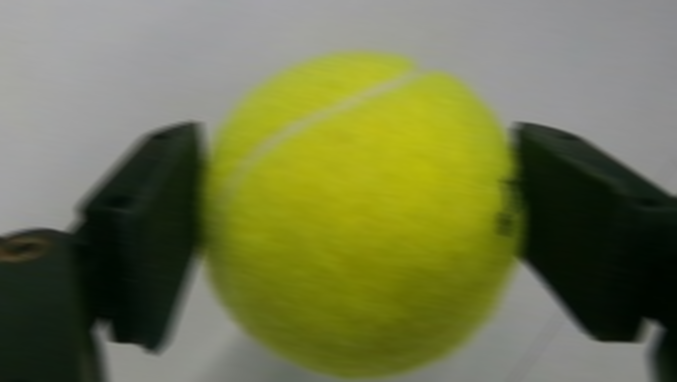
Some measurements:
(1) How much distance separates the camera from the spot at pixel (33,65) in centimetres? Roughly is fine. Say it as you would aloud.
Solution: twenty-one centimetres
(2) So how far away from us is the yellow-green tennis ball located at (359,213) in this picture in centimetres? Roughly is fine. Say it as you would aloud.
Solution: seven centimetres
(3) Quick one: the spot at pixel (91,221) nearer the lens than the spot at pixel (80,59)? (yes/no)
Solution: yes
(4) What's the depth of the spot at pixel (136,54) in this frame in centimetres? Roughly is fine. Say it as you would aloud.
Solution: twenty-two centimetres
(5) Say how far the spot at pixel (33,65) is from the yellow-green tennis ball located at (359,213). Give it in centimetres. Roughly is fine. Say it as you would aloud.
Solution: twenty-one centimetres
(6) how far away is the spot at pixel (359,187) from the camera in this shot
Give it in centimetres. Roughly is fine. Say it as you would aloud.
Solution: seven centimetres
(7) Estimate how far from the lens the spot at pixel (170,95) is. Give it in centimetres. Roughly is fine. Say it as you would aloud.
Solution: twenty-one centimetres
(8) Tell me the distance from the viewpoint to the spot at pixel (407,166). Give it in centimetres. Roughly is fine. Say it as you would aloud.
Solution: seven centimetres
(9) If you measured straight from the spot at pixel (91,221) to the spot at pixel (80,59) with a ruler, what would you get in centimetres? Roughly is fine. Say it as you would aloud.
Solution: eighteen centimetres
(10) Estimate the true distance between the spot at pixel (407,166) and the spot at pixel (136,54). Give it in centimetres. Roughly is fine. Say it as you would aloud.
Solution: nineteen centimetres
